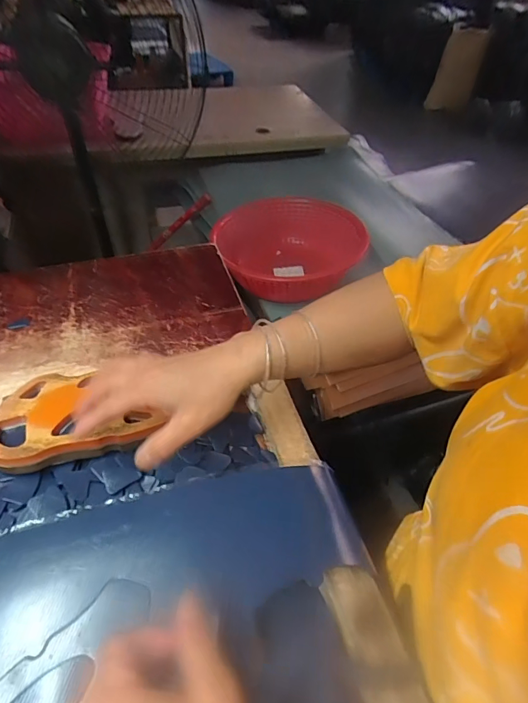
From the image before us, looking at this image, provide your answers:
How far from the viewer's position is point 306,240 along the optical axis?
1064 millimetres

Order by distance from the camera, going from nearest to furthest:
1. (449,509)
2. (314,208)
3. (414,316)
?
(449,509) < (414,316) < (314,208)

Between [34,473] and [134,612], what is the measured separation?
152 mm

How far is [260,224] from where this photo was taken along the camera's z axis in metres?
1.047

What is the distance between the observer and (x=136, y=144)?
1.486m

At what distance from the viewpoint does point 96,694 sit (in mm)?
196

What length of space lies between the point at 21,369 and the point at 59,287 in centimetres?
14.9

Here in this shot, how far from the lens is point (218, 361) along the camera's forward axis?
0.321 metres

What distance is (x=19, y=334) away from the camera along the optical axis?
1.677 feet

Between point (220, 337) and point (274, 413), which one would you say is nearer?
point (274, 413)

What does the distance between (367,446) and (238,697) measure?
101.3cm

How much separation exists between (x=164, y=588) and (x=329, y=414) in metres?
0.647

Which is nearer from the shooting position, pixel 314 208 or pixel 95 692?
pixel 95 692

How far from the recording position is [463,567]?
0.215 m

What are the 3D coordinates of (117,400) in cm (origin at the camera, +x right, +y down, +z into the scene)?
(-10.9, 3.7, 31.3)

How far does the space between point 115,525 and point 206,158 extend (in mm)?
1479

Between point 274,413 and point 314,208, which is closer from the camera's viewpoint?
point 274,413

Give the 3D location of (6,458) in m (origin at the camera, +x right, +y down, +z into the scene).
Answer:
(-0.211, 0.088, 0.345)

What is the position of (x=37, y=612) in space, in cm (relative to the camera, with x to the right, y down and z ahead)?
(-14.8, 17.1, 27.4)

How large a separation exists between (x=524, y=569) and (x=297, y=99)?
2.090 metres

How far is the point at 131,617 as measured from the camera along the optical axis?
0.276 m

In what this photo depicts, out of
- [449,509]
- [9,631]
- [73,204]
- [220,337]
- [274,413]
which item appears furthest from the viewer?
[73,204]

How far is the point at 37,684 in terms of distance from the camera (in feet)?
0.810
